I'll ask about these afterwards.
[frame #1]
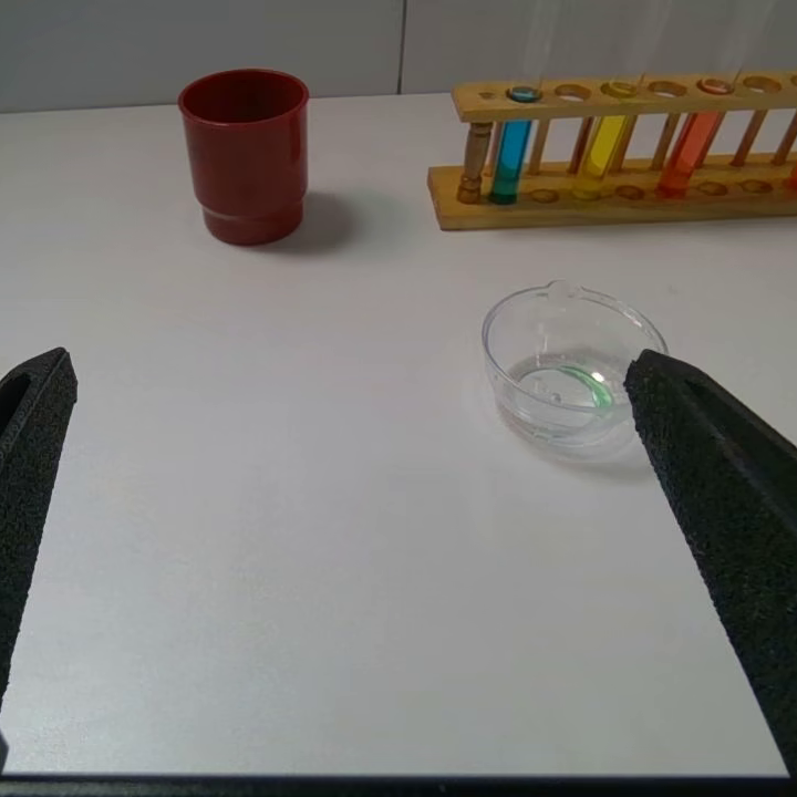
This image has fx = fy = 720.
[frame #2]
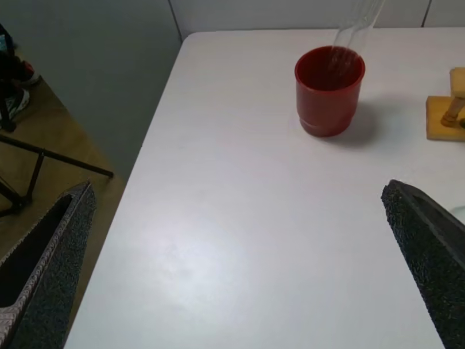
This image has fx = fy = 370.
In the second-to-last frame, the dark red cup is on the left.
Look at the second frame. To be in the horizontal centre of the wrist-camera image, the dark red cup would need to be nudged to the left.
